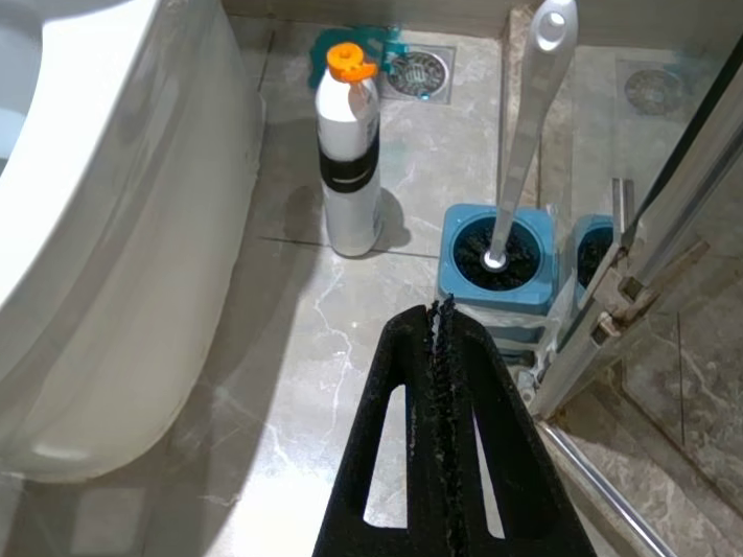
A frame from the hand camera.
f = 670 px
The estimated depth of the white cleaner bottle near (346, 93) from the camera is 60cm.
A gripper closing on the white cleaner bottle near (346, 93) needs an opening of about 6cm.
